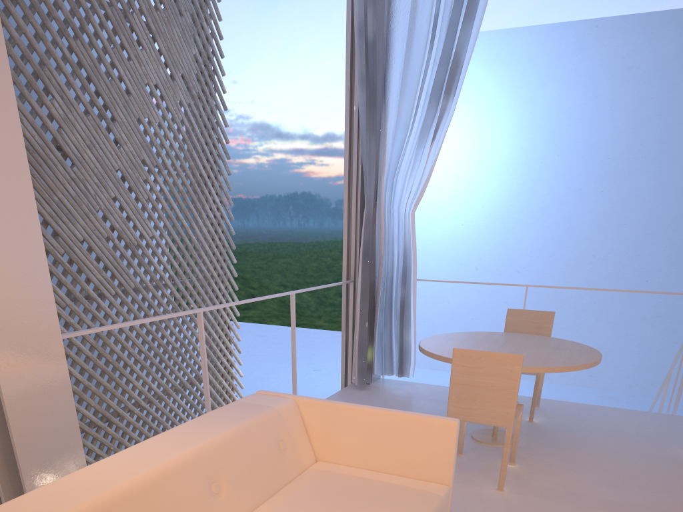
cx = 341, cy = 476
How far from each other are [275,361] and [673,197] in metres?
6.04

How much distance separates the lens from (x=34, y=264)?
40.0 inches

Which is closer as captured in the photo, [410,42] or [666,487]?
[666,487]

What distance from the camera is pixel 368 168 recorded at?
2274 mm

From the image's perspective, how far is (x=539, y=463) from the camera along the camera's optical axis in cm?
184

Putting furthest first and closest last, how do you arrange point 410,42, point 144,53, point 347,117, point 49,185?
point 144,53, point 49,185, point 347,117, point 410,42

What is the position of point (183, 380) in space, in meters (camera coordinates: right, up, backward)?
(-1.23, 0.75, -4.28)

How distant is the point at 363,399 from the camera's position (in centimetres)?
250

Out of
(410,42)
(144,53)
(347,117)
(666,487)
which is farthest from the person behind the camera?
(144,53)

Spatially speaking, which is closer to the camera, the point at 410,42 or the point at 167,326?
the point at 410,42

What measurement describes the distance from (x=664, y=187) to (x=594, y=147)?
3.30ft

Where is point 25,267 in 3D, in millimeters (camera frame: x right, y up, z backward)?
(-577, 382, -1003)

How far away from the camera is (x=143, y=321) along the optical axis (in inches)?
55.9

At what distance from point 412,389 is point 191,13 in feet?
10.7

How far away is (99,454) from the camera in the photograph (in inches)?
138

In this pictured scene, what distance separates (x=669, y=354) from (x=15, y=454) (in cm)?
841

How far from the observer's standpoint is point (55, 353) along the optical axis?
109 cm

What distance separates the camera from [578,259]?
24.8 feet

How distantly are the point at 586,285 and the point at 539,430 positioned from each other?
657cm

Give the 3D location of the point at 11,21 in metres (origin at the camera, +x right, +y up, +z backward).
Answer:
(-2.22, 3.07, -3.70)

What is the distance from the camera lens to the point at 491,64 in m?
7.14

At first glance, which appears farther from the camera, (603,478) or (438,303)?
(438,303)

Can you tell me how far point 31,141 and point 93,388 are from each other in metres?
1.29
